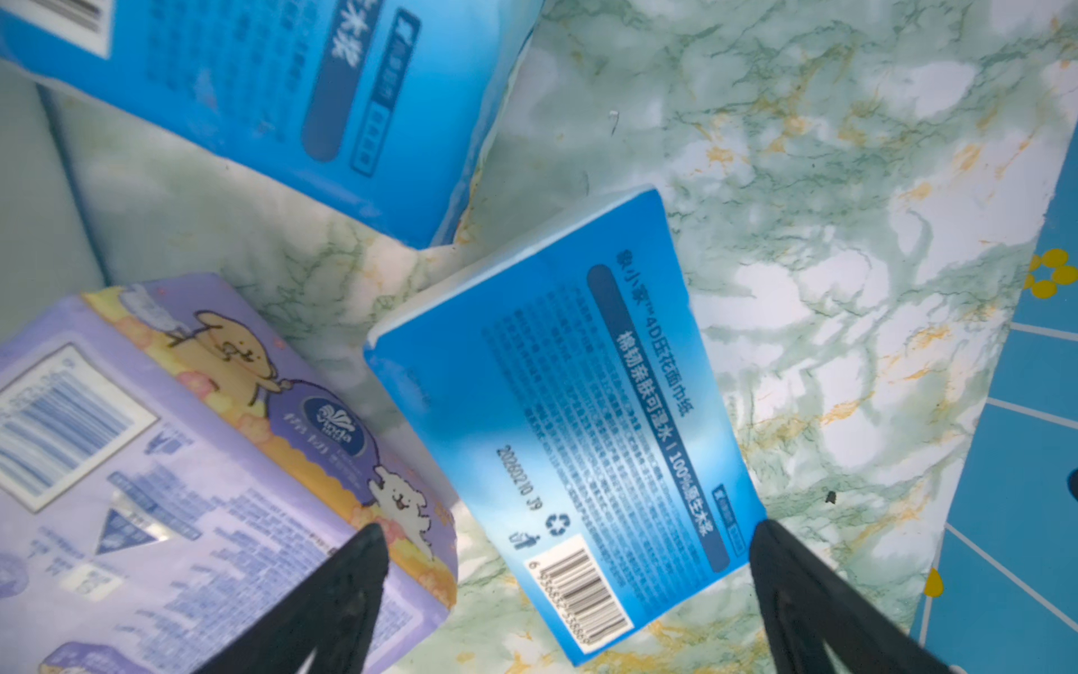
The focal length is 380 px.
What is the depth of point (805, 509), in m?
0.242
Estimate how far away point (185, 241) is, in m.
0.138
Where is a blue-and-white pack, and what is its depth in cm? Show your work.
Pixel: (540, 366)
Edges: (463, 499), (706, 356)
Span in the image = sqrt((706 - 463)^2 + (499 - 356)^2) = 282 px
True span: about 7.9 cm
Depth = focal length * true span / span in the image = 380 * 7.9 / 282 = 10.6 cm
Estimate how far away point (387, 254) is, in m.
0.154
